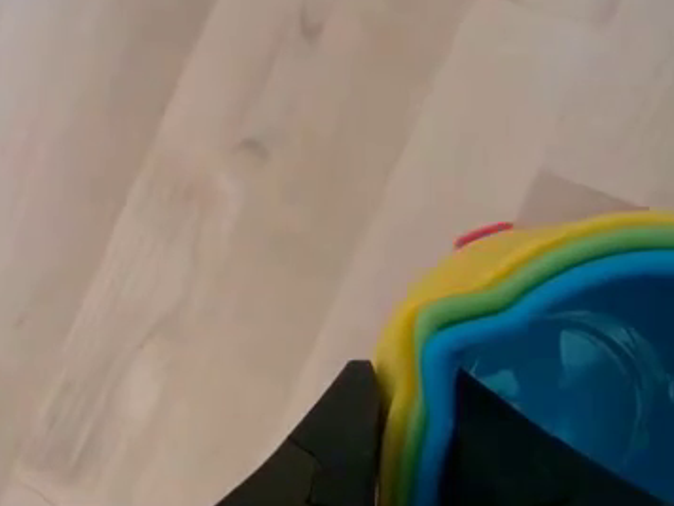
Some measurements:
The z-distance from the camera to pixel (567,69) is 20.8 cm.
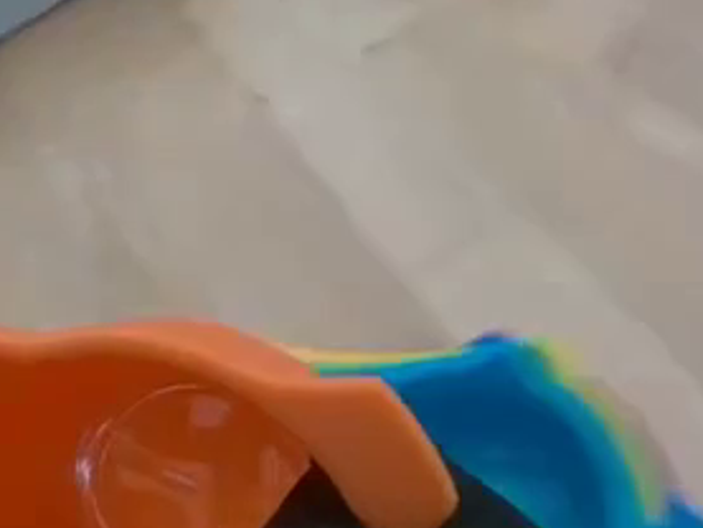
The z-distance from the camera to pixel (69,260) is 31.7 cm.
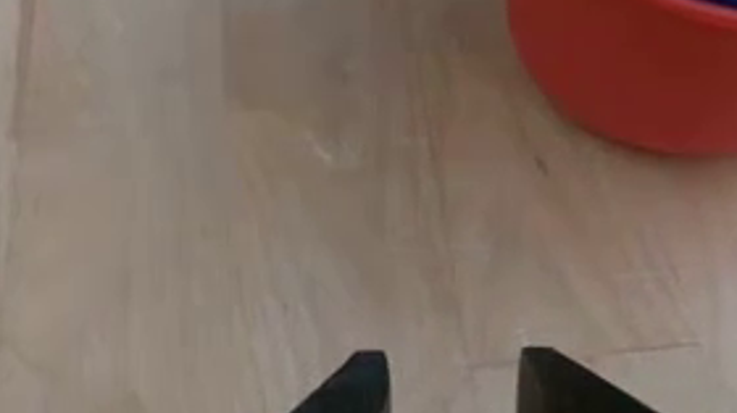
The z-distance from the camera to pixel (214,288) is 17.4 cm.
